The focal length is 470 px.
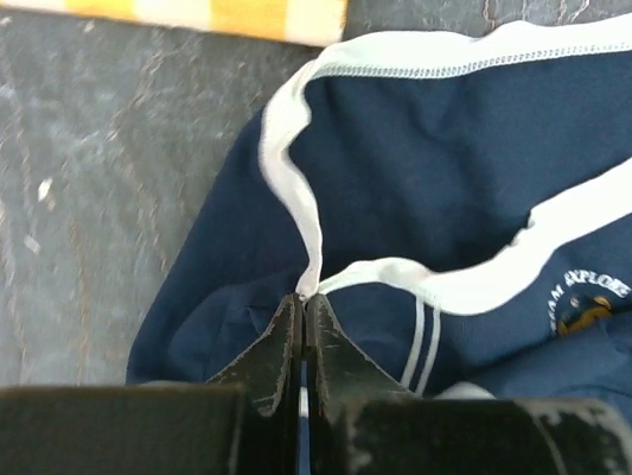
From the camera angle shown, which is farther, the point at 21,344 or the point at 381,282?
the point at 21,344

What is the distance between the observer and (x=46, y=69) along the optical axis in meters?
0.173

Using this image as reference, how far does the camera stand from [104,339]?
0.621ft

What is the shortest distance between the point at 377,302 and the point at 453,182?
0.049 meters

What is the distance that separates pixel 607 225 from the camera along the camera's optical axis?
160 mm

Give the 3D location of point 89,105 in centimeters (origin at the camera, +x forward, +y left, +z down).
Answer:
(17.4, 8.5, -5.0)

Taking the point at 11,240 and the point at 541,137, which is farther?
the point at 11,240

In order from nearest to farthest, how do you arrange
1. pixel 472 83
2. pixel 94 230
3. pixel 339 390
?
pixel 339 390
pixel 472 83
pixel 94 230

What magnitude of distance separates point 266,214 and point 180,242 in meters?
0.038

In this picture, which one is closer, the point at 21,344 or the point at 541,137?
the point at 541,137

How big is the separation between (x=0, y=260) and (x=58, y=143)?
5.6 centimetres

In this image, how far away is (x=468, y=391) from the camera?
0.480ft

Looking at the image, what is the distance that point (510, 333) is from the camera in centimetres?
15.3

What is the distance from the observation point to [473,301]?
0.489 ft

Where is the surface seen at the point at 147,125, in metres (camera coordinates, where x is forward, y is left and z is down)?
(0.173, 0.063, -0.042)

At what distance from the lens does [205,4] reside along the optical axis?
0.155 m

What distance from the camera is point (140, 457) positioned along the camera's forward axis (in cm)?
3.1

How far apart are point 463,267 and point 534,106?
59 mm

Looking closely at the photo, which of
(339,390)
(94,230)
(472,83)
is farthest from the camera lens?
(94,230)

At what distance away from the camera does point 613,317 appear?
156 mm

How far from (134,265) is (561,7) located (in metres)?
0.178

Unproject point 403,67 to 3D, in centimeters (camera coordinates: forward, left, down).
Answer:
(15.7, -2.9, -5.7)

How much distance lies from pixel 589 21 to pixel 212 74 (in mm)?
129
